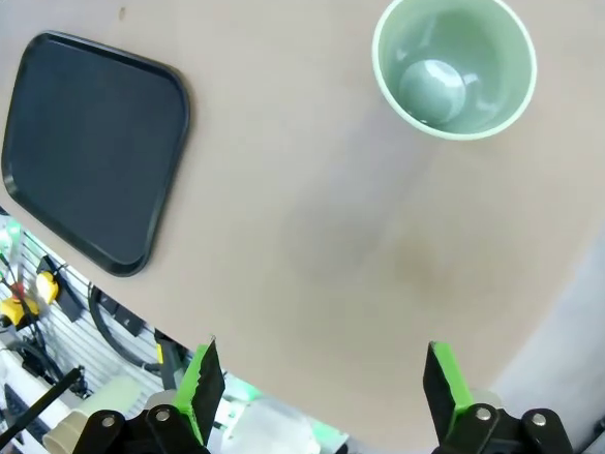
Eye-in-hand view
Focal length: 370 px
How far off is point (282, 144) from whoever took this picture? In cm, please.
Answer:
About 36.2 centimetres.
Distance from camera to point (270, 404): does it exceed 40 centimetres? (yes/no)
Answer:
Yes.
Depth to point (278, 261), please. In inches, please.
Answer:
About 15.5 inches.
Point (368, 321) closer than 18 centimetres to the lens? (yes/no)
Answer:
No.
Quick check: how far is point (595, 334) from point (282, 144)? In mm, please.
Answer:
About 850 millimetres.
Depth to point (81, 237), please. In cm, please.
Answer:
About 45.8 centimetres.
